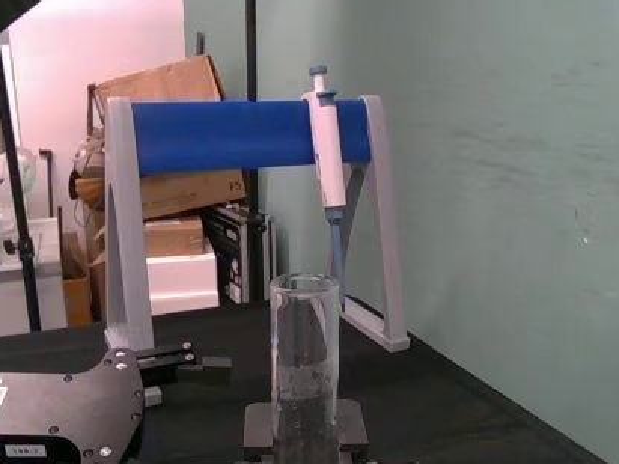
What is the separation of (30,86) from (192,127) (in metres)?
2.170

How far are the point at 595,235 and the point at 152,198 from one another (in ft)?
4.272

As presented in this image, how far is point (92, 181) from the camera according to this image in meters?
2.047

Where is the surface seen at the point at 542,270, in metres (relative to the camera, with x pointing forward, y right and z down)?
(0.885, 0.337, 0.055)

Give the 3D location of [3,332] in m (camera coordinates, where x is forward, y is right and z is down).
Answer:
(1.150, -0.612, 0.201)

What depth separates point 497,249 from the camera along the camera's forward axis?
0.962 meters

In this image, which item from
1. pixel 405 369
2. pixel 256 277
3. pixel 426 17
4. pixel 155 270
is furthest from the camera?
pixel 155 270

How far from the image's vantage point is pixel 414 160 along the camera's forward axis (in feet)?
3.719

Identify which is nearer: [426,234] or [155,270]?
[426,234]

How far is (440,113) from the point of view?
3.442 ft

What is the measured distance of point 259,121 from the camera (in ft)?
1.971

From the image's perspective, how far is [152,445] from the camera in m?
0.497

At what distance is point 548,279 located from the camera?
34.59 inches

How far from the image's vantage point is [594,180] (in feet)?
2.593

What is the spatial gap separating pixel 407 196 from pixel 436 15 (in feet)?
1.104

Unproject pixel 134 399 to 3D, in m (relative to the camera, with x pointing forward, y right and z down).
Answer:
(0.330, -0.098, 0.094)

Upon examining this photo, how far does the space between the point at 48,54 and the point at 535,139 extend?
7.121 feet

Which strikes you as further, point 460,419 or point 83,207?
point 83,207

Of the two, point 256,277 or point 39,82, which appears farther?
point 39,82

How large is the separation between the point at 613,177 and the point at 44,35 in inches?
91.17

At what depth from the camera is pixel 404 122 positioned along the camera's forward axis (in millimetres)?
1150

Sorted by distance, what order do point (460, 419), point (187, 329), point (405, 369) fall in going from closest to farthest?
point (460, 419) < point (405, 369) < point (187, 329)

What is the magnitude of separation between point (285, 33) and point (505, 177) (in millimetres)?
889
